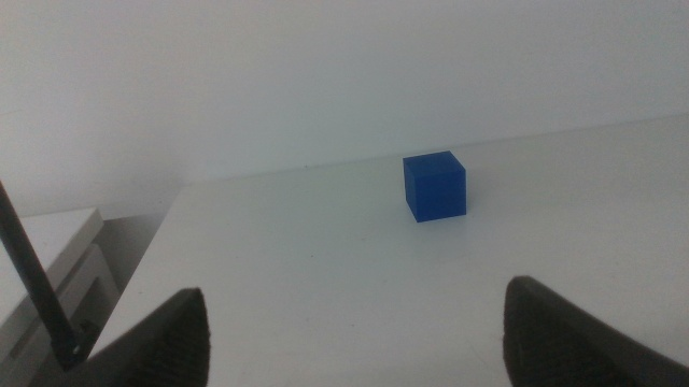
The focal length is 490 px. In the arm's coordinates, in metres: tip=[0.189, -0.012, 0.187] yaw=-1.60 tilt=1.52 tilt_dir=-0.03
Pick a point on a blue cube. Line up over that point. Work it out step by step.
Blue cube: pixel (437, 185)
Where the gripper would land: below the picture
Gap right in the picture ~ 0.072 m
Gap up in the picture ~ 0.335 m
Picture right, in the arm's axes = (cos(yaw), sin(yaw)) = (cos(-1.60), sin(-1.60)) = (-0.029, -1.000)
Picture up, in the arm's axes = (-sin(yaw), cos(yaw)) = (1.000, -0.029)
Move = gap right * picture right + gap up * picture up = 0.072 * (-0.029, -1.000) + 0.335 * (1.000, -0.029) = (0.333, -0.082) m
New position = tip + move = (0.189, -0.012) + (0.333, -0.082) = (0.522, -0.094) m
Distance to move = sqrt(0.333**2 + (-0.082)**2) = 0.343 m
Lined up to begin with (within 0.02 m)? 0.343 >= 0.02, so no
